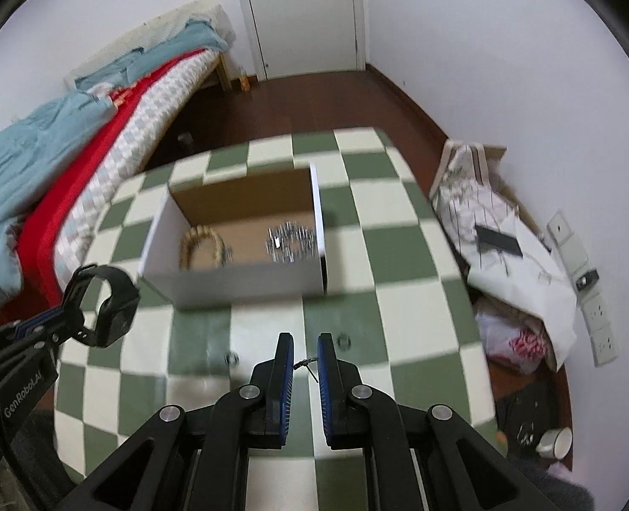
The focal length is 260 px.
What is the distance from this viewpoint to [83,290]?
122mm

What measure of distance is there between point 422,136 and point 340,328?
51.41 inches

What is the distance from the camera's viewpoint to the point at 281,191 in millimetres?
297

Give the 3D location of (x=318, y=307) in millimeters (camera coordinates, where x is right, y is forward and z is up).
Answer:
(4, 255, -52)

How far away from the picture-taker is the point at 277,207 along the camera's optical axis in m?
0.317

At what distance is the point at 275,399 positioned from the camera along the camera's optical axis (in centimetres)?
6.7

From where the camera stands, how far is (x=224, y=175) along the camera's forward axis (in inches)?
15.28

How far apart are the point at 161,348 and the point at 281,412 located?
24.2 centimetres

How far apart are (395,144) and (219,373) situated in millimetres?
1237

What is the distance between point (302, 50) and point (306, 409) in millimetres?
2351

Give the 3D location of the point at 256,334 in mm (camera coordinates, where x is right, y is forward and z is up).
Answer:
(-56, 243, -77)

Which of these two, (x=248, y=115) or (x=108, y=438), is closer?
(x=108, y=438)

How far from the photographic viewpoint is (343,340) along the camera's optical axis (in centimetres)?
23.5

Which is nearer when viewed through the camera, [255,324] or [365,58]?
[255,324]

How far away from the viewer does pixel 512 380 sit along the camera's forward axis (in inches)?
20.67

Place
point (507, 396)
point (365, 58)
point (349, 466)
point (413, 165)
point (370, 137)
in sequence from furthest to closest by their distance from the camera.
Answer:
point (365, 58), point (413, 165), point (507, 396), point (370, 137), point (349, 466)

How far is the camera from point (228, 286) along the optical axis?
0.237m
